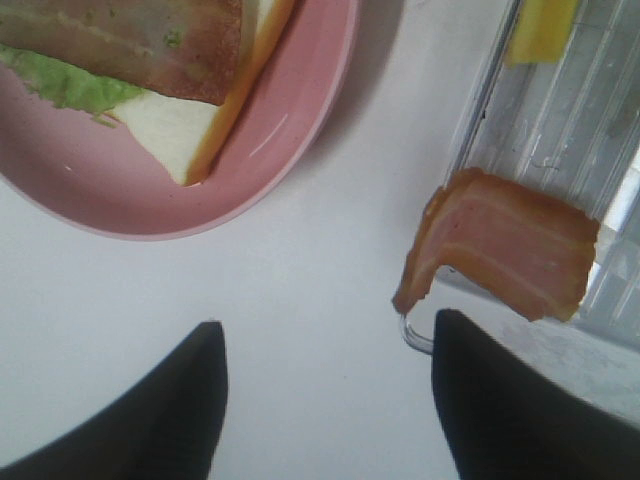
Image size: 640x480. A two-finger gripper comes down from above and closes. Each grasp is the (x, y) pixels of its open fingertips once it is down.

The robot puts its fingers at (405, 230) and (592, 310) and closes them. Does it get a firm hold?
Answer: Yes

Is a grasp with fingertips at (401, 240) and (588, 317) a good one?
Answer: Yes

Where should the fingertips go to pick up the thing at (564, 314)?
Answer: [[382, 283], [607, 253]]

